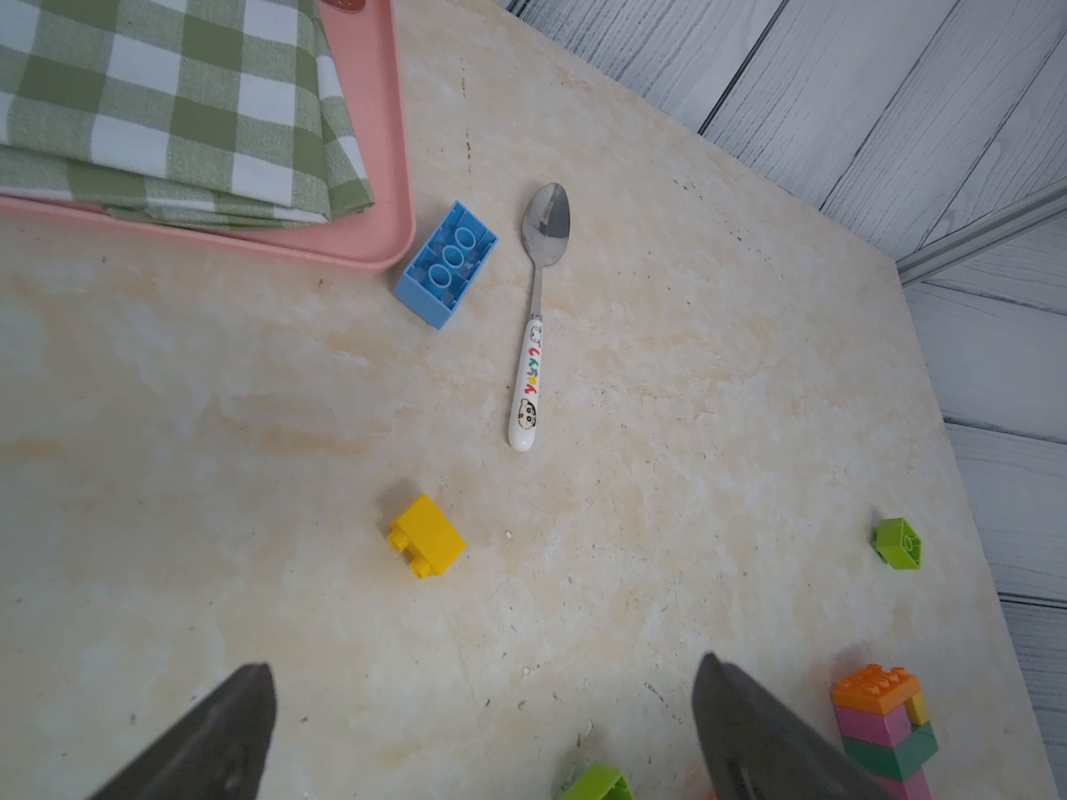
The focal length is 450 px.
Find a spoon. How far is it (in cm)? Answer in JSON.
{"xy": [546, 223], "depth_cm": 30.5}
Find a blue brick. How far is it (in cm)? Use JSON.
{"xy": [443, 268], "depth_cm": 24.3}
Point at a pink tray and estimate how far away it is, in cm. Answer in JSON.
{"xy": [363, 243], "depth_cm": 24.6}
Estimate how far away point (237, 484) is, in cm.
19.1
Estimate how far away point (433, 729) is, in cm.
20.2
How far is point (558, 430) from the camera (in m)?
0.282
